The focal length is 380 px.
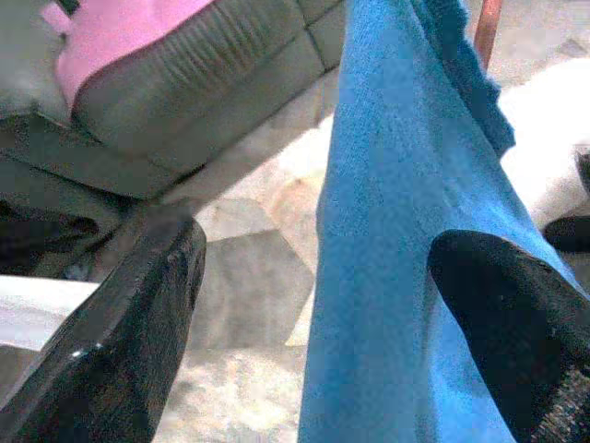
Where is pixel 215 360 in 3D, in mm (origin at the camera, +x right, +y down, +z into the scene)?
(-203, 345, 928)

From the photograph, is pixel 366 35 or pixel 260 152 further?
pixel 260 152

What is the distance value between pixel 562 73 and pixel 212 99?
0.793 meters

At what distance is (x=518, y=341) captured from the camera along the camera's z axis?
0.068 m

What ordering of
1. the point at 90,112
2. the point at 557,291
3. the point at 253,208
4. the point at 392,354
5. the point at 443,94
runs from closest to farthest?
the point at 557,291
the point at 392,354
the point at 443,94
the point at 90,112
the point at 253,208

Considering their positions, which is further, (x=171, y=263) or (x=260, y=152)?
(x=260, y=152)

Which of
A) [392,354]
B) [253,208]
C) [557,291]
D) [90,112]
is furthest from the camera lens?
[253,208]

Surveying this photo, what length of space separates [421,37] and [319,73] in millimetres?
969

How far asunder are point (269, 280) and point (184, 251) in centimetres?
86.2

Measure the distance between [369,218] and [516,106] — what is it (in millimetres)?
927

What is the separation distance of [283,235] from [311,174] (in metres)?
0.175

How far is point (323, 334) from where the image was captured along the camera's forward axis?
8.4cm

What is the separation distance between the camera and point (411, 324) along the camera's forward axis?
0.093 metres

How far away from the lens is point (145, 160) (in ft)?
3.193

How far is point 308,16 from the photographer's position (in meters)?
0.839

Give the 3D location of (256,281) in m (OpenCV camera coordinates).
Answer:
(-0.101, 0.152, 0.946)

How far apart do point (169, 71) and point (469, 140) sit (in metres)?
0.802

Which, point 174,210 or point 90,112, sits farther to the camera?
point 174,210

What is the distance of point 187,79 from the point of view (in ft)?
2.692

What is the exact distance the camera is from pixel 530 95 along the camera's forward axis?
2.748 feet

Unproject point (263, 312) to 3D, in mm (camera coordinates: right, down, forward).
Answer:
(-82, 220, 909)

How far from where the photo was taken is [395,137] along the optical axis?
99 millimetres

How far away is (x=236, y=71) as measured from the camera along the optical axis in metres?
0.848
